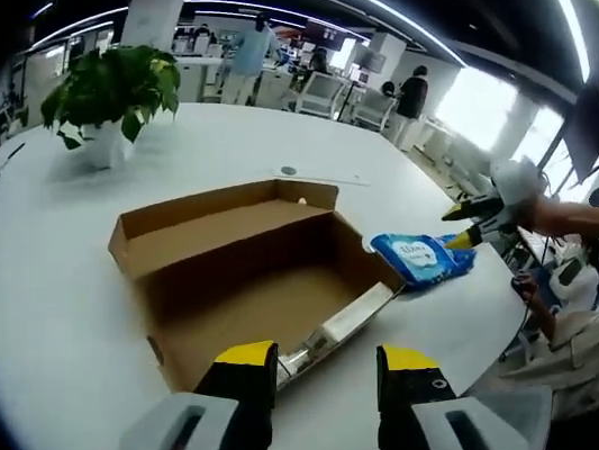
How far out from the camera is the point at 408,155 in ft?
11.337

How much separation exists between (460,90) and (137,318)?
211.30 inches

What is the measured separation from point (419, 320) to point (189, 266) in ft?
1.174

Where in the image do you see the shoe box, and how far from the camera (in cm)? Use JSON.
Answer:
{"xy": [245, 280], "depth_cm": 31.6}

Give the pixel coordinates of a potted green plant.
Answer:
[112,91]

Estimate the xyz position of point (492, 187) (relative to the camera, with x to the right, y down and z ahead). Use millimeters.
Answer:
(326, -70, 301)

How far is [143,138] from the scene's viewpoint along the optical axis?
1.797ft

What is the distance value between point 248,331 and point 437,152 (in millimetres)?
4408

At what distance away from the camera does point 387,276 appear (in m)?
0.297

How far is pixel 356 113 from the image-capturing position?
2.794 meters

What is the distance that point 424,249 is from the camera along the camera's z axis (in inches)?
16.83

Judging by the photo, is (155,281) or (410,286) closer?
(155,281)

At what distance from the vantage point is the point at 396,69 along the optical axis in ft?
14.482

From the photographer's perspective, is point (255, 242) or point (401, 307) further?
point (401, 307)

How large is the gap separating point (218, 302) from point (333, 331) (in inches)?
5.94

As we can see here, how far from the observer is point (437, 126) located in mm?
3390

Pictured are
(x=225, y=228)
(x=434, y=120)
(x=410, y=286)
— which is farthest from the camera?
(x=434, y=120)

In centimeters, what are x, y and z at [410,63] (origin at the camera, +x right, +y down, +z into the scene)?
(244.7, -384.6, 414.1)

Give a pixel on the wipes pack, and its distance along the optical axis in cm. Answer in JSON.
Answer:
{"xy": [425, 259], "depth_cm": 39.8}

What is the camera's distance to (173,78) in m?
0.425
